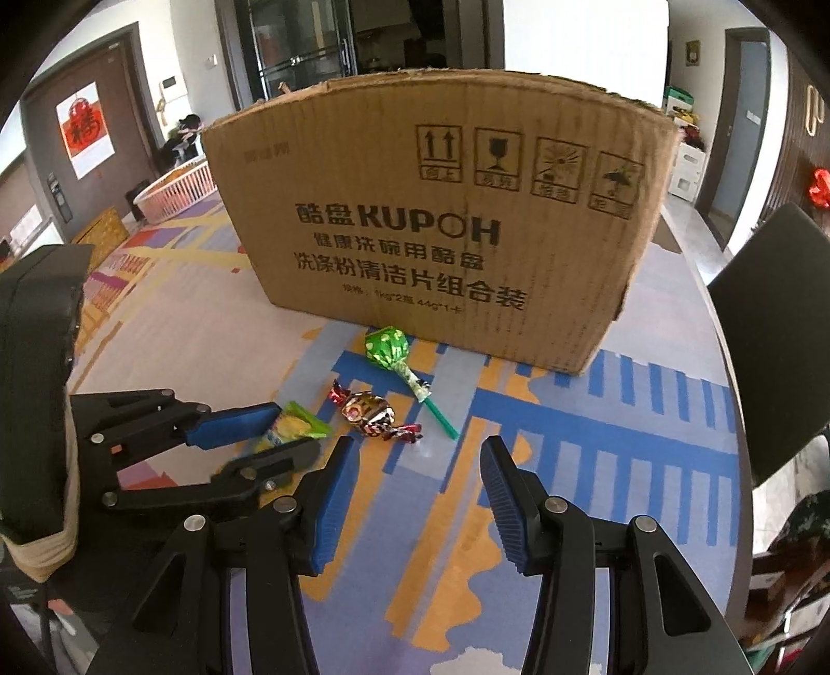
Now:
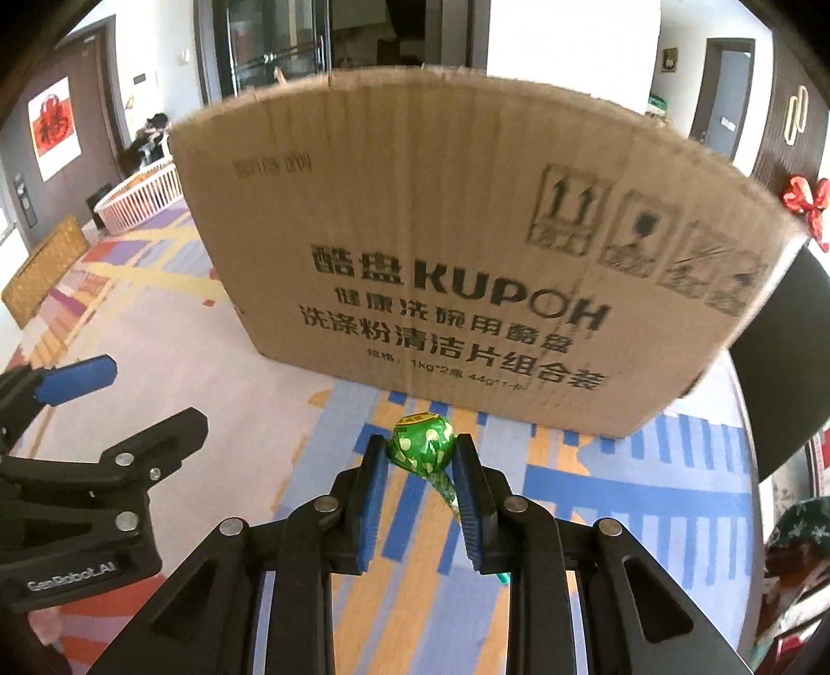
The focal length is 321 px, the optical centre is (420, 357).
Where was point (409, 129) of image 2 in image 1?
[336, 120]
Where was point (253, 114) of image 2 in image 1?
[253, 119]
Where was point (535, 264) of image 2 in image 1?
[431, 194]
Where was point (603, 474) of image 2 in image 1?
[553, 404]
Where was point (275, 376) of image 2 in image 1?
[280, 318]
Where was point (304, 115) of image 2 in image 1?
[280, 120]
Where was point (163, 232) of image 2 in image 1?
[199, 219]
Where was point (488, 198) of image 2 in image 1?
[388, 153]
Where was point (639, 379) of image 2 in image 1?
[561, 295]
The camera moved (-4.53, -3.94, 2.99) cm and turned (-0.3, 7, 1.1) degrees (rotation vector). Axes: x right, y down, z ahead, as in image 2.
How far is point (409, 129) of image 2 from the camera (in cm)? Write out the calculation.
Match in image 1: (336, 120)
Lens distortion: too large to triangulate
Estimated depth ≈ 6.5 cm
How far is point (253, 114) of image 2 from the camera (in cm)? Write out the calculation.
Match in image 1: (253, 119)
Lens distortion: too large to triangulate
Estimated depth ≈ 6.5 cm
